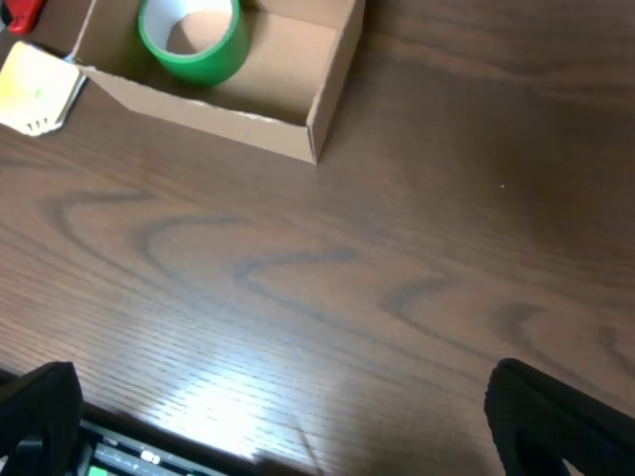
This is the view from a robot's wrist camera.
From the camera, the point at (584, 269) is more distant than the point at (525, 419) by 286 millimeters.
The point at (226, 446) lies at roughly 366 millimeters from the camera.
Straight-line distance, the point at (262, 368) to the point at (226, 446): 74 millimeters.
